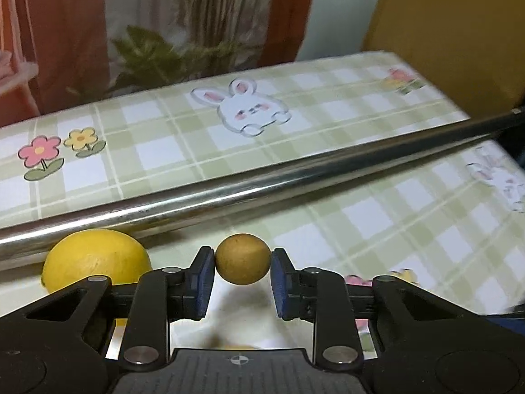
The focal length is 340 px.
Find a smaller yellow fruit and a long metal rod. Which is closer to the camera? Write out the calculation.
Smaller yellow fruit: pixel (242, 254), depth ≈ 14.5 cm
Long metal rod: pixel (24, 244), depth ≈ 17.2 cm
Compare the depths: 14.5 < 17.2
Closer to the camera: smaller yellow fruit
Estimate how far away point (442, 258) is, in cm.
23.7
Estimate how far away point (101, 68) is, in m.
0.47
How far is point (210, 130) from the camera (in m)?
0.30
